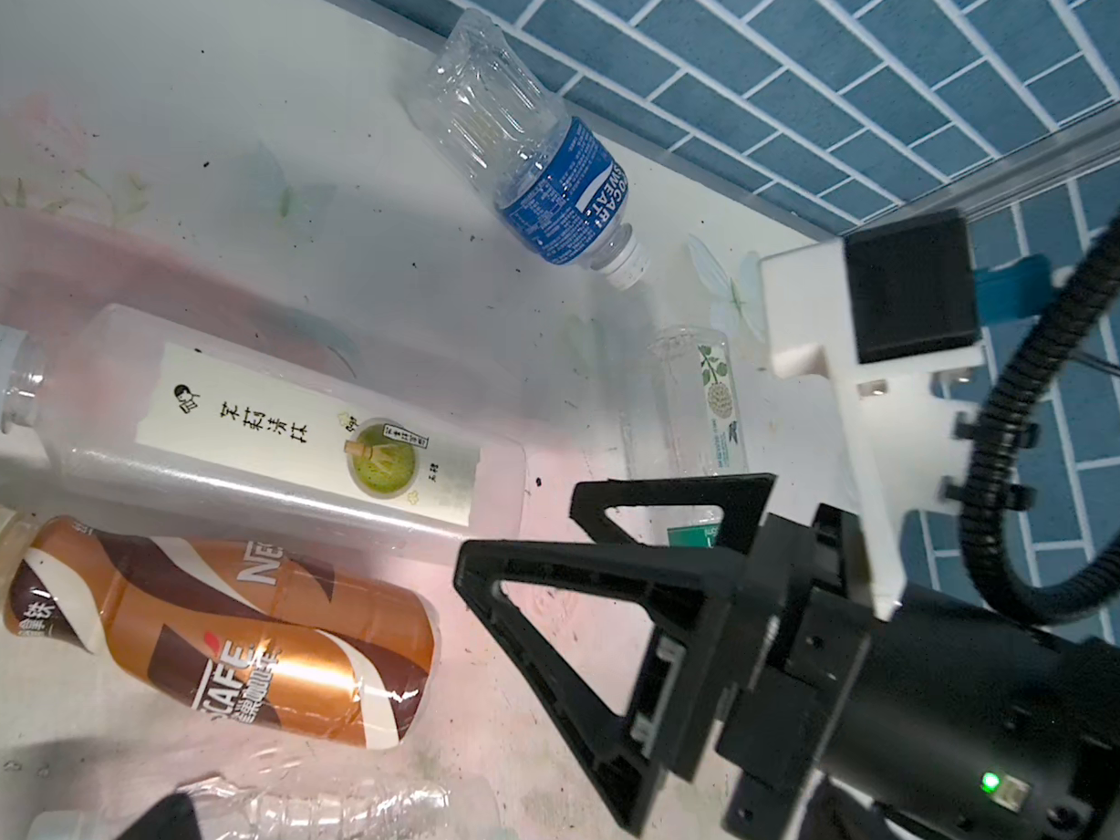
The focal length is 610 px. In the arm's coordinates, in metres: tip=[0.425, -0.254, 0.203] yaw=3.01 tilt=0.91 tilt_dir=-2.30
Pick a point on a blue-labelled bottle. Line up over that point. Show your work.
Blue-labelled bottle: at (531, 158)
Where the gripper would land: (240, 718)
Error right in the image ≈ 0.128 m
Error up in the image ≈ 0.260 m
Image right, in the arm's axes = (cos(yaw), sin(yaw)) = (cos(3.01), sin(3.01)) = (-0.991, 0.131)
Image up, in the arm's axes = (-sin(yaw), cos(yaw)) = (-0.131, -0.991)
Move = error right × image right + error up × image up = 0.128 × (-0.991, 0.131) + 0.260 × (-0.131, -0.991) = (-0.161, -0.241) m
New position = tip + move = (0.425, -0.254) + (-0.161, -0.241) = (0.264, -0.495) m
Length of the move = √((-0.161)² + (-0.241)²) = 0.290 m
Already lined up (within 0.02 m)? 0.290 ≥ 0.02, so no
